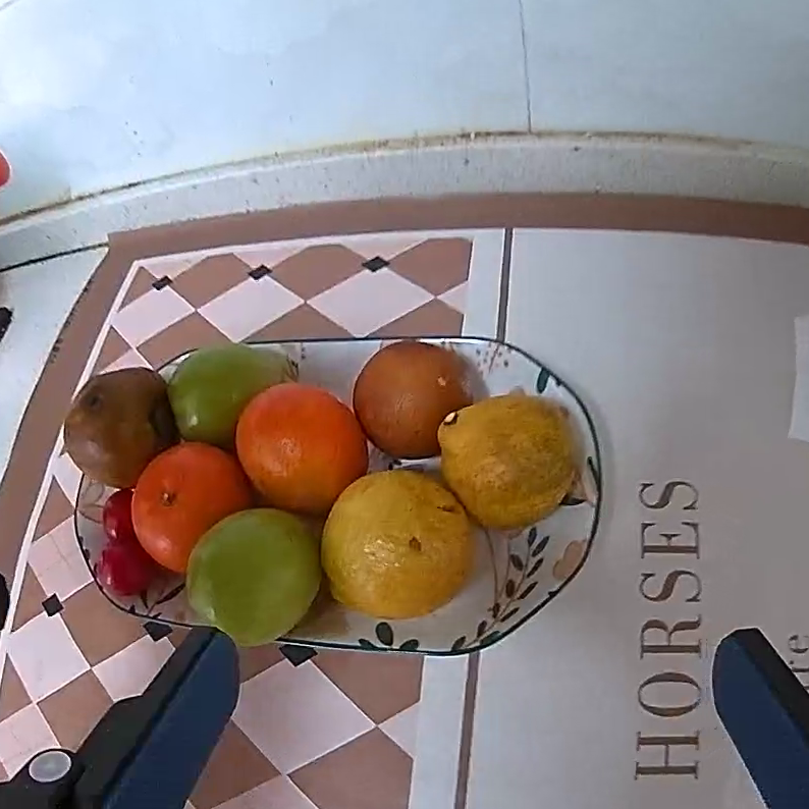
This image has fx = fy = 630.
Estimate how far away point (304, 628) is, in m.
0.261
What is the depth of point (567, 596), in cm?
27.7
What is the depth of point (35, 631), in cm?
29.5
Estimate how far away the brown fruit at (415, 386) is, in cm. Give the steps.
Actual span: about 5.2 cm
Opposite edges: (377, 445), (442, 347)
Span in the image = sqrt((442 - 377)^2 + (445 - 347)^2) = 118 px
Distance = focal length * actual span / span in the image = 630 * 5.2 / 118 = 27.8 cm
